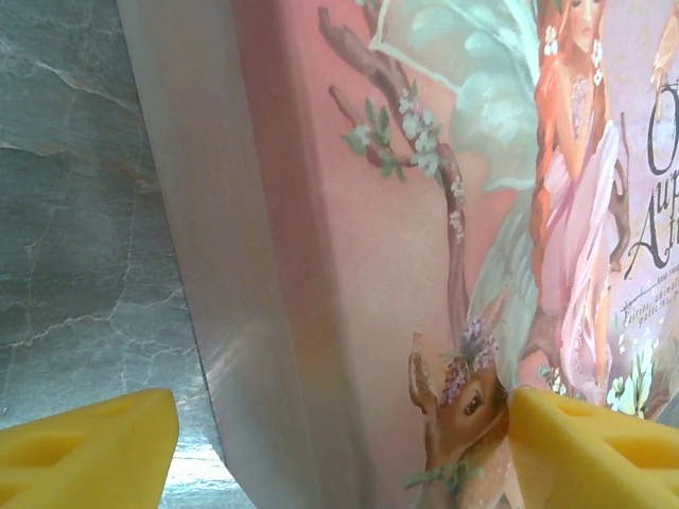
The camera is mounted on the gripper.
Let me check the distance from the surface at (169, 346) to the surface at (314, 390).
about 77 mm
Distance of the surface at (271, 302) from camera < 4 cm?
no
